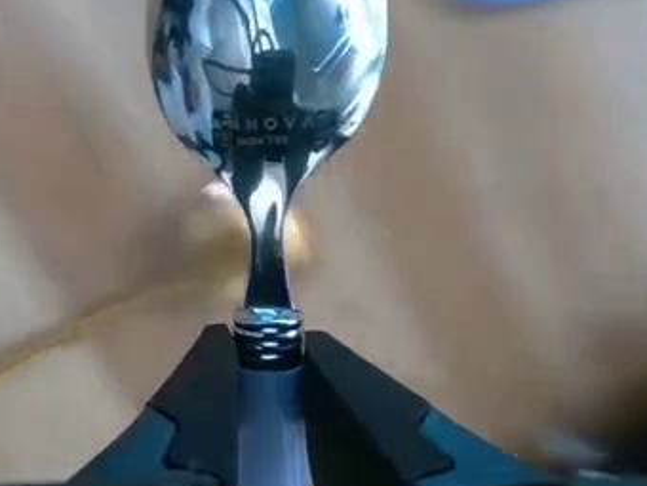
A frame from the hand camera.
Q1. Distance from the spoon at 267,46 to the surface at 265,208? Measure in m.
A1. 0.023 m or so.

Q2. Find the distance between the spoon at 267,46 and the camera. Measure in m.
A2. Somewhere near 0.085 m.

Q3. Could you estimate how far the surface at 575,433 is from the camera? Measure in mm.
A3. 238 mm or so.

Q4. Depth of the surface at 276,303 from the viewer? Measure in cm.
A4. The camera is 9.5 cm from the surface at 276,303.

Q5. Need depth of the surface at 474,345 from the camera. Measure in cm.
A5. 22.0 cm.

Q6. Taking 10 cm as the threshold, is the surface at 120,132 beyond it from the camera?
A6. yes

